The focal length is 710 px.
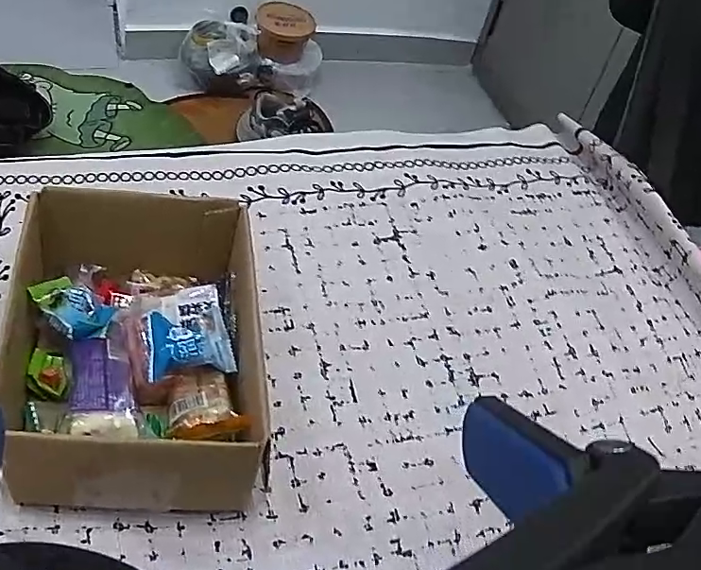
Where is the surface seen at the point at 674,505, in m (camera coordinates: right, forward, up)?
(0.046, 0.088, -0.031)

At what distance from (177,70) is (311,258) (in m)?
1.089

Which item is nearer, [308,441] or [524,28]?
[308,441]

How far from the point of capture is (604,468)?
0.095 m

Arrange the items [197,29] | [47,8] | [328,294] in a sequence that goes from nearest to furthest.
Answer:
[328,294], [197,29], [47,8]

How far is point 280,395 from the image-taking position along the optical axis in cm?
51.3

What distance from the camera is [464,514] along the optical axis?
1.536 ft

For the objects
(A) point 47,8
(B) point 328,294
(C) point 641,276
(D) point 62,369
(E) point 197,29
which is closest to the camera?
(D) point 62,369

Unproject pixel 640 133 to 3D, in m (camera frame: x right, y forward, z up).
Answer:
(0.342, 0.758, 0.167)

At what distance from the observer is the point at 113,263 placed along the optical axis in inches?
20.24

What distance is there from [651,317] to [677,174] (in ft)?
0.508

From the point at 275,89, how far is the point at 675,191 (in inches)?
40.11

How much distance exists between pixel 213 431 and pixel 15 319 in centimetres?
14.0

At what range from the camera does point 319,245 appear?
62.0 centimetres

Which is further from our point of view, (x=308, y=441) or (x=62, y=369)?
(x=308, y=441)

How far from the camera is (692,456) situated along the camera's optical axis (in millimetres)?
540

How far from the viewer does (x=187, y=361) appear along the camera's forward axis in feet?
1.459

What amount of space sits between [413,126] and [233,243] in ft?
3.790

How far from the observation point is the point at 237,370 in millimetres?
463

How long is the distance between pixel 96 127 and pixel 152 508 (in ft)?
3.628

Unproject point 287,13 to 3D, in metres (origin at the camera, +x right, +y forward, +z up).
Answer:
(-0.128, 1.479, 0.600)

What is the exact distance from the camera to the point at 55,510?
40.2 centimetres

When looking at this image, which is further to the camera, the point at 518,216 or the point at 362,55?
the point at 362,55
